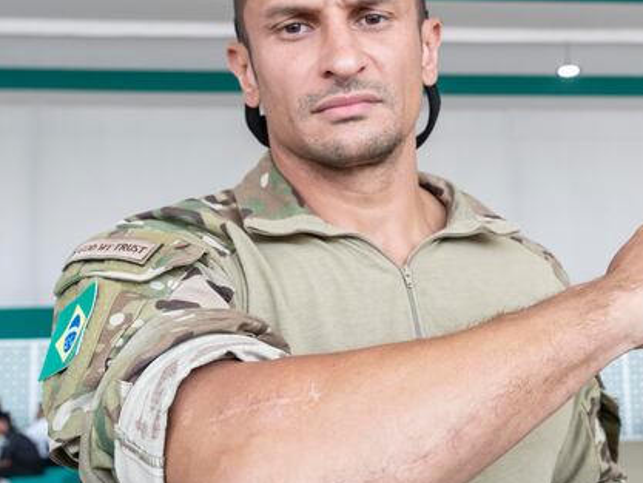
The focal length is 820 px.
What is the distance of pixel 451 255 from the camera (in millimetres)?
1203

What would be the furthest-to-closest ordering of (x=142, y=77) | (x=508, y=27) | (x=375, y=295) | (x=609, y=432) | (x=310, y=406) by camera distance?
(x=142, y=77) → (x=508, y=27) → (x=609, y=432) → (x=375, y=295) → (x=310, y=406)

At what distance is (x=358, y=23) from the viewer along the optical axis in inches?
43.4

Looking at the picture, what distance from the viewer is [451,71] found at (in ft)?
37.0

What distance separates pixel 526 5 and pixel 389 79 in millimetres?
8386

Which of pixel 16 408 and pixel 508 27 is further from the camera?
pixel 16 408

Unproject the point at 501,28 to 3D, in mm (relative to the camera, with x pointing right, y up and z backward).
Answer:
(2188, 2581, -9814)

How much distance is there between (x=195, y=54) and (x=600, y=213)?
7.10 m

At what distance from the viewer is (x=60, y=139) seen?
13.4 metres

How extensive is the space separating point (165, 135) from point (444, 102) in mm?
4459

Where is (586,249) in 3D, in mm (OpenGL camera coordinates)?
(4422, -130, -13386)

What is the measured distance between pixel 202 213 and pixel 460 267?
1.25ft

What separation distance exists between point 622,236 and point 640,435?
3403 mm

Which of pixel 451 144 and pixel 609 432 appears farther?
pixel 451 144

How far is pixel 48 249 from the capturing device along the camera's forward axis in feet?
43.2

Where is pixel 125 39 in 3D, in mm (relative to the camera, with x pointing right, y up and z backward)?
(-2356, 2458, -10316)

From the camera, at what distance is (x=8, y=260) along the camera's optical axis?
43.1 feet

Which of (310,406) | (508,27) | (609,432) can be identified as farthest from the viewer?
(508,27)

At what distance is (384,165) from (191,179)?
12358mm

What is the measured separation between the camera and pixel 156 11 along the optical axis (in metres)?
9.28

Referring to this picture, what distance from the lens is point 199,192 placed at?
13.2 metres

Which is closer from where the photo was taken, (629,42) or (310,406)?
(310,406)

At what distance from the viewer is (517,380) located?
2.09 feet
